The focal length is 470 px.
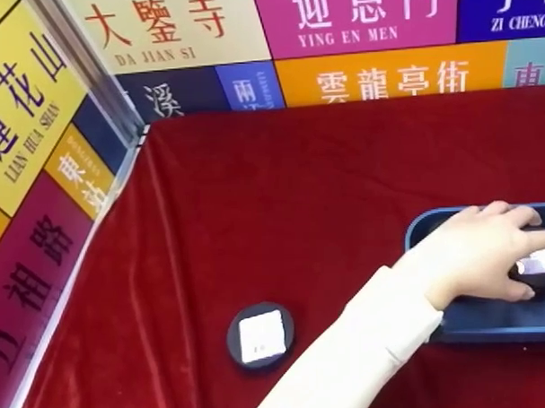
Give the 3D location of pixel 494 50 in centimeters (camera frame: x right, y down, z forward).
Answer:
(36.8, -25.7, 73.1)

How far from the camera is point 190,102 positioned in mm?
922

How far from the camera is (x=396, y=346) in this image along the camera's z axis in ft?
1.264

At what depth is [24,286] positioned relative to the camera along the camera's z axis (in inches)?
28.91

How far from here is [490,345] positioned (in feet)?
1.656

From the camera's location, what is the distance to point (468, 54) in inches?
29.47

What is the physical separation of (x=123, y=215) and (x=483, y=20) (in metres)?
0.641

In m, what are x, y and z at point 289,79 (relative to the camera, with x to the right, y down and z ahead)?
(0.034, -0.219, 0.844)

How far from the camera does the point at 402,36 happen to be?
0.739 meters

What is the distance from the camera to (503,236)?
41.0 centimetres

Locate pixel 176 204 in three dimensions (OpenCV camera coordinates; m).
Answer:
(-0.142, 0.000, 0.780)

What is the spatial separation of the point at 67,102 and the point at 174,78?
0.170 m

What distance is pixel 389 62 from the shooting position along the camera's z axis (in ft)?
2.573

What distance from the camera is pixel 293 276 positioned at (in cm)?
63.9
